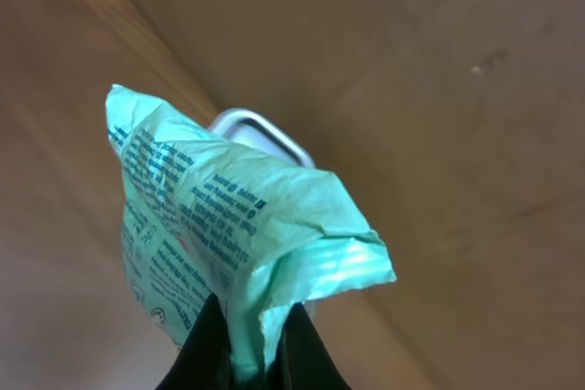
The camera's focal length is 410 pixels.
To line the gripper up with the packet at x=227, y=238, it should move 0.8 cm to the left and 2.0 cm up.
